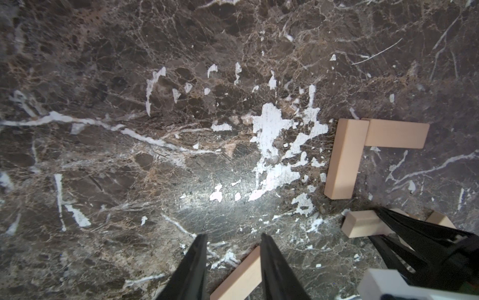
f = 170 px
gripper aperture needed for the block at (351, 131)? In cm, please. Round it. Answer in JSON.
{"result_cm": 3}

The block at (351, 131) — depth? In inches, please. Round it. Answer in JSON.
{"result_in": 7}

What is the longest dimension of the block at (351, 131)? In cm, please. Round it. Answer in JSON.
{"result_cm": 9}

